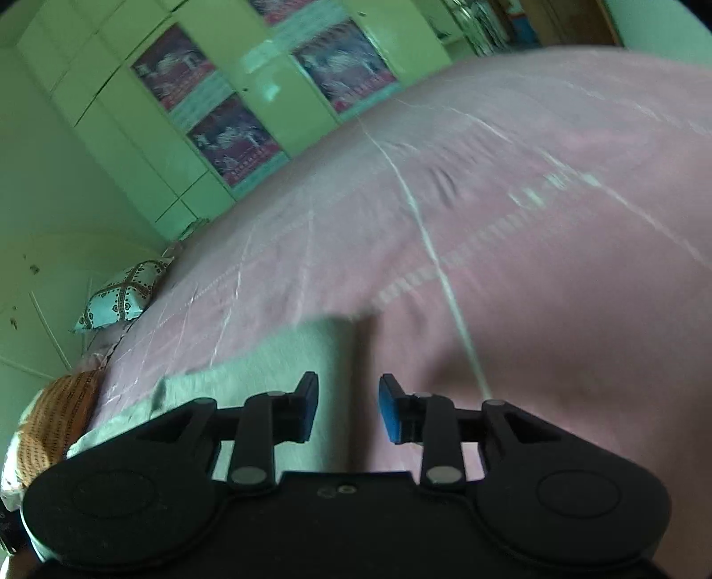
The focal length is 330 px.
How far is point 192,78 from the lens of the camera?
1369mm

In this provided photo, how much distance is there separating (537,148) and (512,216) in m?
0.114

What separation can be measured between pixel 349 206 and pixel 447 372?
0.323 meters

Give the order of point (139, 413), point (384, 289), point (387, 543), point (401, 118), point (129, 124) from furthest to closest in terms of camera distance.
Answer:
point (129, 124), point (401, 118), point (139, 413), point (384, 289), point (387, 543)

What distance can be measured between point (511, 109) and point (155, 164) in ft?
6.524

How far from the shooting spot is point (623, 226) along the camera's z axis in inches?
5.82

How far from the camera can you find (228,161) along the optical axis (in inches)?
66.71

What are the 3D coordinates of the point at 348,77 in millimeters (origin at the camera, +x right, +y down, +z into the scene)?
(-4, -1208, 1466)

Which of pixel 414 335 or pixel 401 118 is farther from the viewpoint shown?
pixel 401 118

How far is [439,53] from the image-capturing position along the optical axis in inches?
54.50

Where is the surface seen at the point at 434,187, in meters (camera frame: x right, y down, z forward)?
(0.090, -0.125, 0.330)

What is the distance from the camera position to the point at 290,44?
132.7 cm

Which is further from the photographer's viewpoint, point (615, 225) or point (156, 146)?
point (156, 146)

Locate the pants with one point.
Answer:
(285, 356)

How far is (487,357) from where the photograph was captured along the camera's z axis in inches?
6.21

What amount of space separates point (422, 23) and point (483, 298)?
6.198 feet

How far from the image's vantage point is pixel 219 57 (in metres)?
1.319

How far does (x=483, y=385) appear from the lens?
0.148 metres
